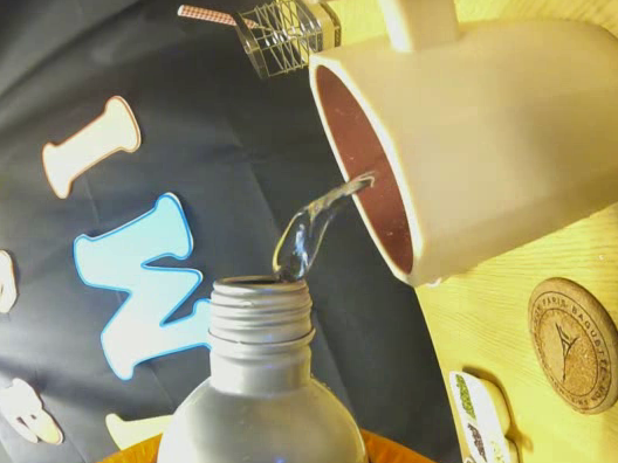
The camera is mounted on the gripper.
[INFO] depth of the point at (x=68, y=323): 0.706 meters
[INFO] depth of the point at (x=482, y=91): 0.072 meters
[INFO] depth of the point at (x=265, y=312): 0.095 meters
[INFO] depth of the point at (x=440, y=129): 0.072 meters
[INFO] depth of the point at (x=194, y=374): 0.647 meters
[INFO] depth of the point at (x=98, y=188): 0.730 meters
